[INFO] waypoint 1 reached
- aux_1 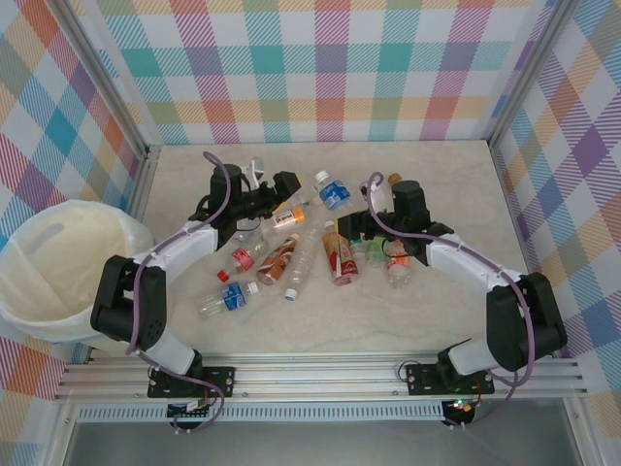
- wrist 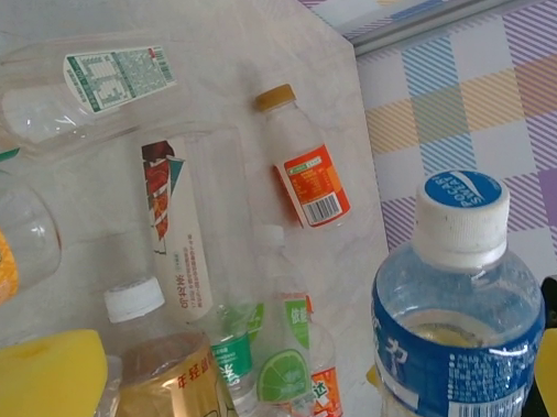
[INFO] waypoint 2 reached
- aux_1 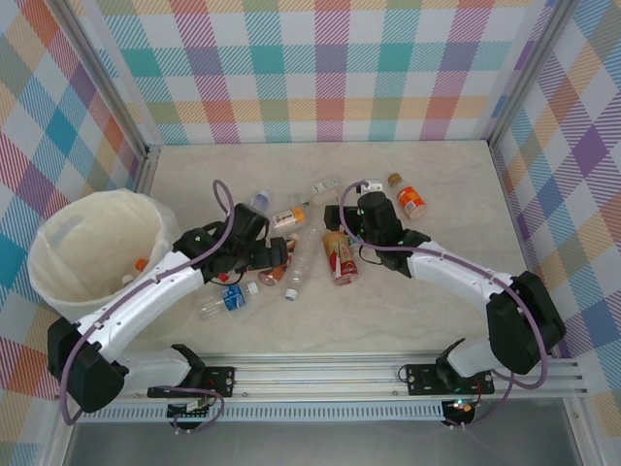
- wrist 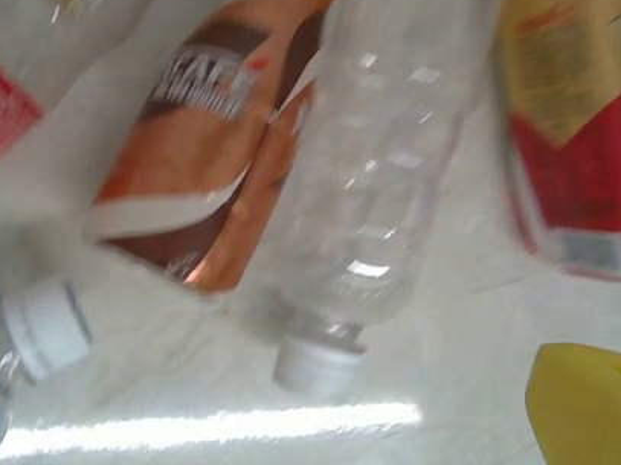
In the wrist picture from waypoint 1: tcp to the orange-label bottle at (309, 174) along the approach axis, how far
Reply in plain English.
I'd say 33.5 cm.

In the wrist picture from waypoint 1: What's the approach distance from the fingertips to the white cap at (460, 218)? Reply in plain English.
Around 5.7 cm forward.

